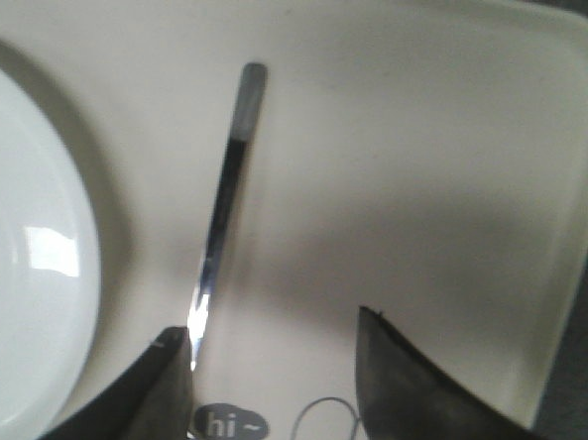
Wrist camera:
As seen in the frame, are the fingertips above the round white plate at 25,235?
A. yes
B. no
B

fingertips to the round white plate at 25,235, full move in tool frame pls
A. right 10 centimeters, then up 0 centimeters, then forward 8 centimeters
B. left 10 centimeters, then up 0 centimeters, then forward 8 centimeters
B

